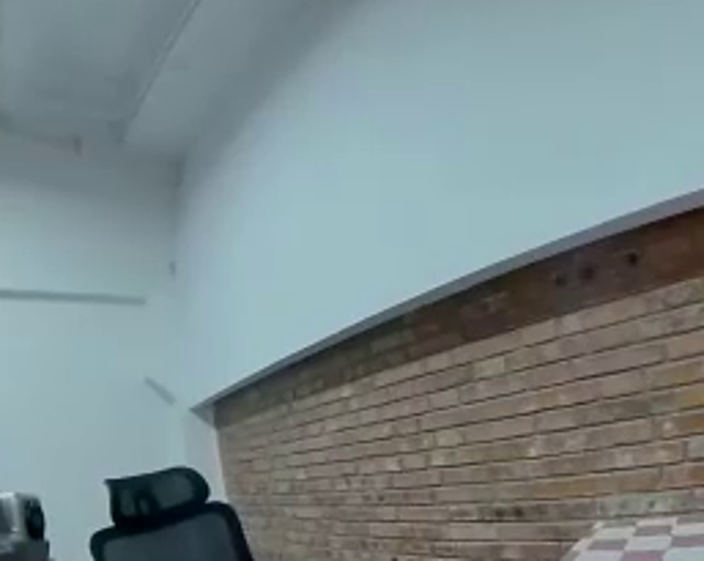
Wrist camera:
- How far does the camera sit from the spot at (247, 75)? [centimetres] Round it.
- Its depth is about 251 cm.
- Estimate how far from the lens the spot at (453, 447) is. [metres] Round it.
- Its depth is about 1.13 m.
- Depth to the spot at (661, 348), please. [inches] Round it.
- It's 28 in away.
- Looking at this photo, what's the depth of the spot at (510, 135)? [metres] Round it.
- Maybe 0.99 m.
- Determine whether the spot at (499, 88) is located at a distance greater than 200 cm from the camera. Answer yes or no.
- no
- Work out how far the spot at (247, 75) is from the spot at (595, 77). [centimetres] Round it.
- ~214 cm
